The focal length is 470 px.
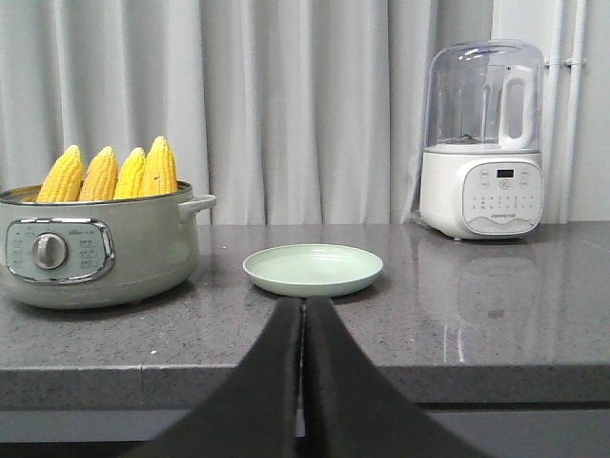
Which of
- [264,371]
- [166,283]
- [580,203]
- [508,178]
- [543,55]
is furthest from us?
[580,203]

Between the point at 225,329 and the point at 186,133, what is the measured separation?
2.022 feet

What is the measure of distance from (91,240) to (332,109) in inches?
23.95

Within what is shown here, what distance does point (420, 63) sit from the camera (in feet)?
3.191

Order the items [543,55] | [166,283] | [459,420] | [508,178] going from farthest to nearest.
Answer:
[543,55] → [508,178] → [166,283] → [459,420]

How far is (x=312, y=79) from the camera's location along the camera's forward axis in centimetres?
96.8

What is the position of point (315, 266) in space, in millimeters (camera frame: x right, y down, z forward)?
(13, 79, 705)

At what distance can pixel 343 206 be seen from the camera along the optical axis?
3.375 ft

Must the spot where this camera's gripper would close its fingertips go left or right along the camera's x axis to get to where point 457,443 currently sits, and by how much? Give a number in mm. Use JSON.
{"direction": "right", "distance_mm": 19}

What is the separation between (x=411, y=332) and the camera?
0.486 meters

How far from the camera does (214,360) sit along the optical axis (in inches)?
17.38

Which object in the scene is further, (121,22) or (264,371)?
(121,22)

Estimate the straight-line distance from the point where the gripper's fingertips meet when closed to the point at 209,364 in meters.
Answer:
0.343

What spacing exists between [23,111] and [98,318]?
2.275ft

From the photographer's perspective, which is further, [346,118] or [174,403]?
[346,118]

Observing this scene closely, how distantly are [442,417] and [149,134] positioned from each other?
0.835 metres

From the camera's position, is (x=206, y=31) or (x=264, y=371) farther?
(x=206, y=31)

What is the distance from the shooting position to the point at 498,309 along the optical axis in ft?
1.781

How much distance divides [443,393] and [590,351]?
5.72 inches

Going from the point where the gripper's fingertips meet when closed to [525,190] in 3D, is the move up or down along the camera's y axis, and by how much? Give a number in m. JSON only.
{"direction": "up", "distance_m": 0.069}

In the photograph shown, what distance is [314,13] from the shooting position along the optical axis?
3.112 ft

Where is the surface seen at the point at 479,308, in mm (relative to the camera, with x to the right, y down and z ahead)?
(197, 109, 546)

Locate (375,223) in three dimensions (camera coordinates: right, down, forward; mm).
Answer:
(146, 22, 1017)

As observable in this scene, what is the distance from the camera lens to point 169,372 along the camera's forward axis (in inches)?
17.09

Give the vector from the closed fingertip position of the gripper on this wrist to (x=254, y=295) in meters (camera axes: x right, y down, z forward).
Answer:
(-0.066, 0.074, 0.480)

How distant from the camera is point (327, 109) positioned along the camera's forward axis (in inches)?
39.31

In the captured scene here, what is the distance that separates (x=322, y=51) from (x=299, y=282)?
54.5cm
